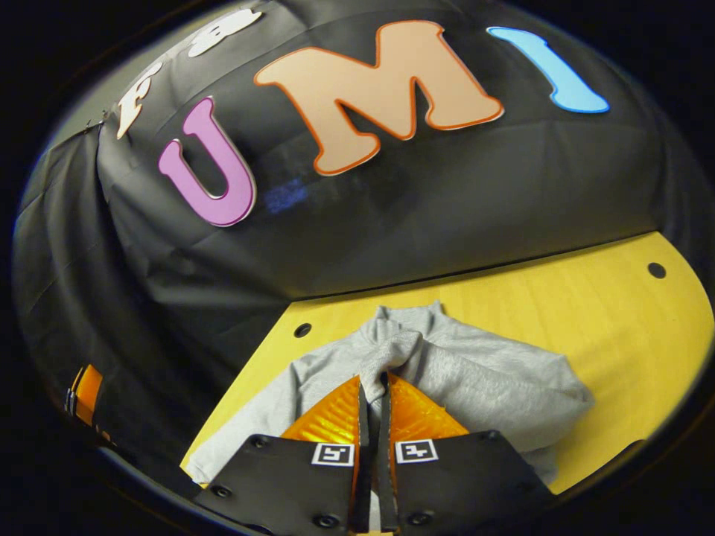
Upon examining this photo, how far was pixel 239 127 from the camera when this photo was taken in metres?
0.365

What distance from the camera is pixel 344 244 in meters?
0.522

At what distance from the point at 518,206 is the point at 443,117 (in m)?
0.228

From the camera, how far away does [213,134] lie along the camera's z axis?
361 millimetres

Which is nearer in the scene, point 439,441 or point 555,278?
point 439,441

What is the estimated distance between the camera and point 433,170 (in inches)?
14.76

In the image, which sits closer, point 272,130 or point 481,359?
point 481,359

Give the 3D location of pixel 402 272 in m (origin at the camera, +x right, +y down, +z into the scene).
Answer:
(0.101, 0.010, 0.531)

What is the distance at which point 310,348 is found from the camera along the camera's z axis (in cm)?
50.0

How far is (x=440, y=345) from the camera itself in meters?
0.343

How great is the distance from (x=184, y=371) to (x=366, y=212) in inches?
38.22

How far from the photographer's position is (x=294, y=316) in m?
0.651

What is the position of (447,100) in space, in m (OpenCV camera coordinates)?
(0.145, -0.325, 0.286)

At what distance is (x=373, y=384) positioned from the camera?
0.120 metres

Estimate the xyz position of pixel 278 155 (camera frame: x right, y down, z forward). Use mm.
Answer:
(-160, -252, 408)

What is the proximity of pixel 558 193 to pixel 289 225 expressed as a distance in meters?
0.566

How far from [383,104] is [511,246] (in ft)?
1.286

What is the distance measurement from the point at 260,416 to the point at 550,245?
2.293 ft

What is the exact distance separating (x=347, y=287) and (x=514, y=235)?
1.360 ft

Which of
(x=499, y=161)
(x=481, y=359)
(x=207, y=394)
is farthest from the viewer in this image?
(x=207, y=394)

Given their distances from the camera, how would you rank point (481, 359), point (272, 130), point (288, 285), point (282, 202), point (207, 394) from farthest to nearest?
point (207, 394) → point (288, 285) → point (282, 202) → point (272, 130) → point (481, 359)

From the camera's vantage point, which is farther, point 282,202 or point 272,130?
point 282,202

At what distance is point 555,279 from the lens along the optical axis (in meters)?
0.355
